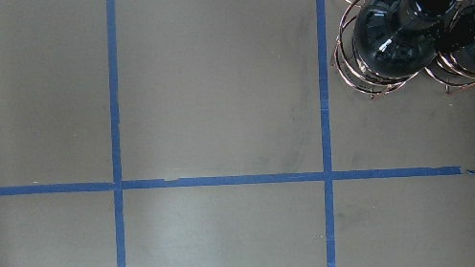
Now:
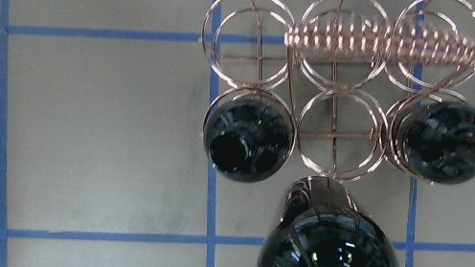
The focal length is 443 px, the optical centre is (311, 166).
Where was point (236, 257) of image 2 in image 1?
[354, 193]
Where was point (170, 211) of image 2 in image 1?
[285, 150]
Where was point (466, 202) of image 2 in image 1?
out of view
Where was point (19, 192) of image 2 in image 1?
[132, 142]
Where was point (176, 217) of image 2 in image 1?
[291, 155]
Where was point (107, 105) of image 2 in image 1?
[215, 47]
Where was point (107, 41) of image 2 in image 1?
out of view
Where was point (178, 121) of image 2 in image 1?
[287, 57]
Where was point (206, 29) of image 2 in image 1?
out of view
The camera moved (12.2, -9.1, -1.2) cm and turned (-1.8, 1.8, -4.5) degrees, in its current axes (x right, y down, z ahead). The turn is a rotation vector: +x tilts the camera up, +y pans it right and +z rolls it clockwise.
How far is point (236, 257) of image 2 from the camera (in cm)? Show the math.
In image 1: (354, 193)
Lens distortion: small
Corrected for the turn = (354, 193) rotated by (1.8, -1.8, 4.5) degrees = (338, 182)
Shift in x = 338 − 236 = 102 px
Pixels from centre = 338 − 311 = 27 px
Depth = (focal length × move right − pixels from centre × move ahead) ÷ shift = (443 × 12.2 − 27 × (-1.2)) ÷ 102 = (5404.6 − (-32.4)) ÷ 102 = 5437 ÷ 102 = 53.3 cm
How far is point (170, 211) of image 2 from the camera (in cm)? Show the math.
In image 1: (285, 150)
Lens distortion: small
Corrected for the turn = (285, 150) rotated by (1.8, -1.8, 4.5) degrees = (273, 133)
Shift in x = 273 − 170 = 103 px
Pixels from centre = 273 − 311 = -38 px
Depth = (focal length × move right − pixels from centre × move ahead) ÷ shift = (443 × 12.2 − (-38) × (-1.2)) ÷ 103 = (5404.6 − 45.6) ÷ 103 = 5359 ÷ 103 = 52.0 cm
